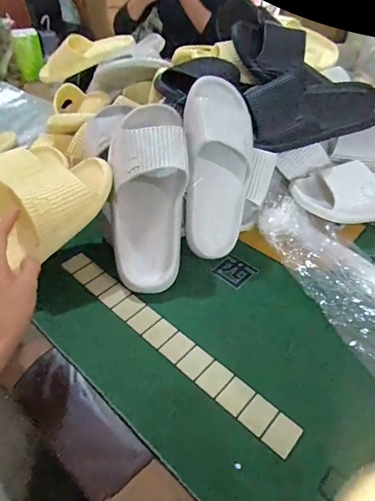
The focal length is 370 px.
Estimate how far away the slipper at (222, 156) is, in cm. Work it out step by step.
Opposite edges: (216, 76), (220, 258)
Real span parallel to the image plane ≈ 27.8 cm
Span in pixels = √((220 - 216)² + (258 - 76)²) = 182 px
Distance = focal length · real span / span in pixels = 370 · 27.8 / 182 = 56.5 cm
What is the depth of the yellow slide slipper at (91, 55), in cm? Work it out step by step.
Opposite edges: (39, 79), (131, 36)
Real span parallel to the image plane ≈ 25.6 cm
Span in pixels = √((131 - 39)² + (79 - 36)²) = 102 px
Distance = focal length · real span / span in pixels = 370 · 25.6 / 102 = 92.9 cm
